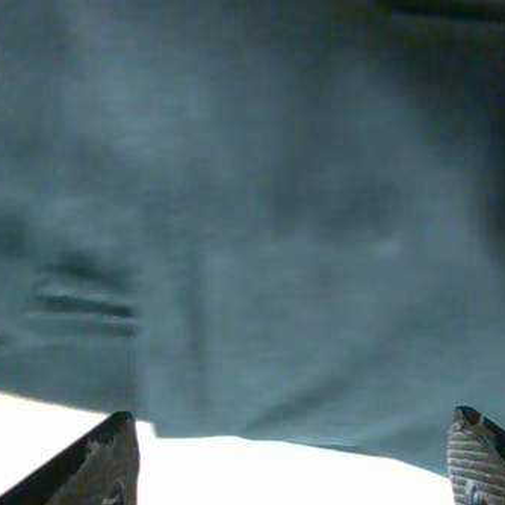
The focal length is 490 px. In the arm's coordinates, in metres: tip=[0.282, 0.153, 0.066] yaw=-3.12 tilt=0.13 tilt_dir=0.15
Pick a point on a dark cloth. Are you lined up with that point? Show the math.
Dark cloth: pixel (300, 221)
Where the gripper would land: (321, 273)
Gap right in the picture ~ -0.008 m
Gap up in the picture ~ 0.019 m
Picture right, in the arm's axes = (cos(yaw), sin(yaw)) = (cos(-3.12), sin(-3.12)) = (-1.000, -0.022)
Picture up, in the arm's axes = (-sin(yaw), cos(yaw)) = (0.022, -1.000)
Move = gap right * picture right + gap up * picture up = -0.008 * (-1.000, -0.022) + 0.019 * (0.022, -1.000) = (0.008, -0.019) m
Goal = tip + move = (0.282, 0.153) + (0.008, -0.019) = (0.290, 0.134) m
Length of the move = sqrt(0.008**2 + (-0.019)**2) = 0.021 m
Lined up (within 0.02 m)? 0.021 >= 0.02, so no
